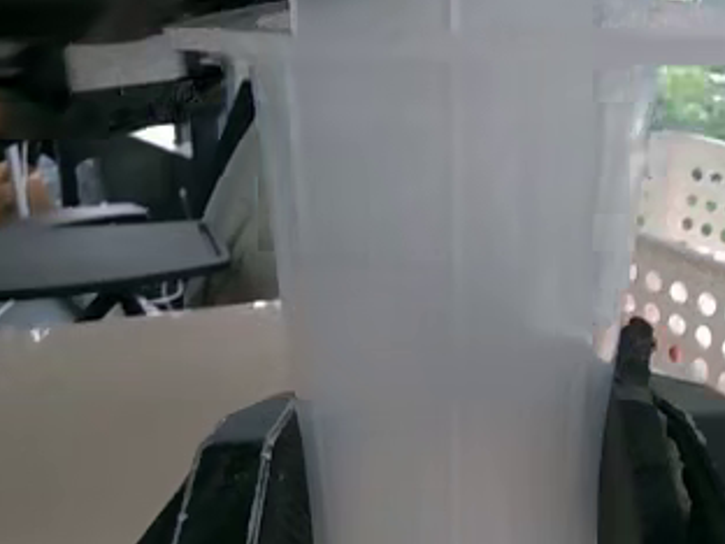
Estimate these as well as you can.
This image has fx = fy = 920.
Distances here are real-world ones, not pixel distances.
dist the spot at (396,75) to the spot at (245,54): 17 millimetres
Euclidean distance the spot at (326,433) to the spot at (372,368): 9 millimetres
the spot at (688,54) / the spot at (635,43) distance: 4 millimetres
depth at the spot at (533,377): 83 millimetres
